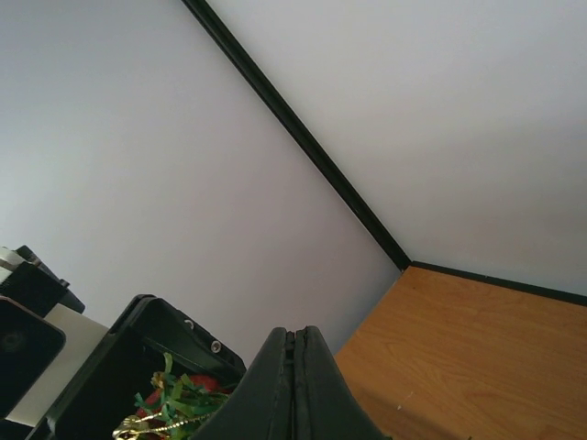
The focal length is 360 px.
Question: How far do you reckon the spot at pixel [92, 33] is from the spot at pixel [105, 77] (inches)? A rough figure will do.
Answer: around 3 in

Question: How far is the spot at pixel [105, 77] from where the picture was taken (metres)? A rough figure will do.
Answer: around 0.66 m

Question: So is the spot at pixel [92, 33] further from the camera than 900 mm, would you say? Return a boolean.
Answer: false

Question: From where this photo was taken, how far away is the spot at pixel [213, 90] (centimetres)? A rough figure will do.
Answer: around 75 cm

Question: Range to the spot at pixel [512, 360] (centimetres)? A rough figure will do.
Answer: around 54 cm

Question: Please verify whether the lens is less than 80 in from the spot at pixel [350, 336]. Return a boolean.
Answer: true

